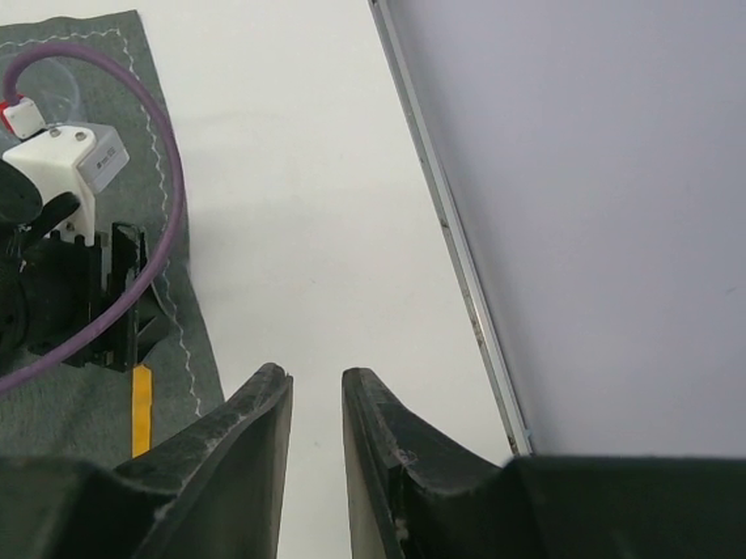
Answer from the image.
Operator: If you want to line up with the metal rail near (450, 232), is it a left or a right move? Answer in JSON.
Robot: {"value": "right"}
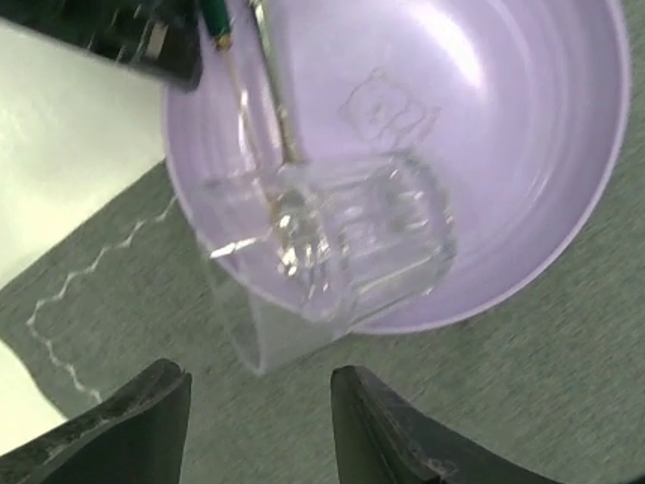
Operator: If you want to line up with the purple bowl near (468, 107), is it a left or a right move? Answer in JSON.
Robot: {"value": "right"}
